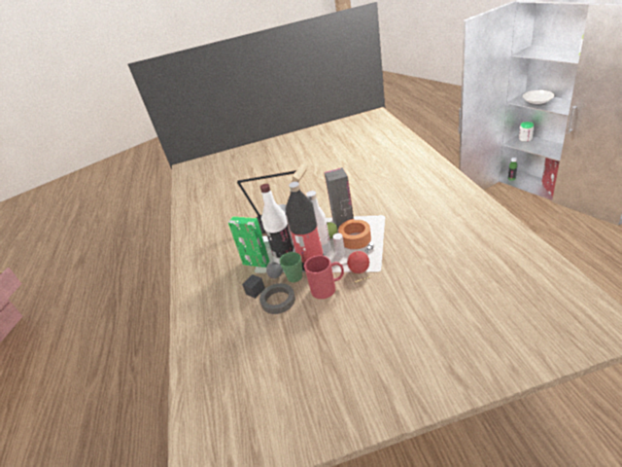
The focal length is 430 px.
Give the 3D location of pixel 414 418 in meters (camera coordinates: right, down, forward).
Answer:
(0.234, 0.419, 0.984)

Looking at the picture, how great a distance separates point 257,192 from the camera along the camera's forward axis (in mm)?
1916

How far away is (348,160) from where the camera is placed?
2.002 metres

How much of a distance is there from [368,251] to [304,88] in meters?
1.154

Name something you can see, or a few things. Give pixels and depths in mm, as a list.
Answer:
- mug (322, 279): 1282 mm
- box (339, 196): 1513 mm
- cup (293, 270): 1369 mm
- bottle (302, 224): 1320 mm

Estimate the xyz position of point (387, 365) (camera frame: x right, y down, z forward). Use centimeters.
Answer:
(19.4, 33.5, 110.6)

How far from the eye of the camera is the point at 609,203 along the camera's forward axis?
2.274 meters

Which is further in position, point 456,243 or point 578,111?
point 578,111

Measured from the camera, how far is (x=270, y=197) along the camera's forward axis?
1.343m

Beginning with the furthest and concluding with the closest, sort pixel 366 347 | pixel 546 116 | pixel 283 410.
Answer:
1. pixel 546 116
2. pixel 366 347
3. pixel 283 410

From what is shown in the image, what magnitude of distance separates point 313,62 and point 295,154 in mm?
476

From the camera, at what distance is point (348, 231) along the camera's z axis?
154.6 cm

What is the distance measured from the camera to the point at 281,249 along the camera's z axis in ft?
4.704

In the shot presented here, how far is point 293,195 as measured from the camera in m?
1.290

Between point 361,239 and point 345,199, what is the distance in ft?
0.525

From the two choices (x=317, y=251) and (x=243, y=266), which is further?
(x=243, y=266)

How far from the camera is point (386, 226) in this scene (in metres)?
1.562

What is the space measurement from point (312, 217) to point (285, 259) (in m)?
0.180
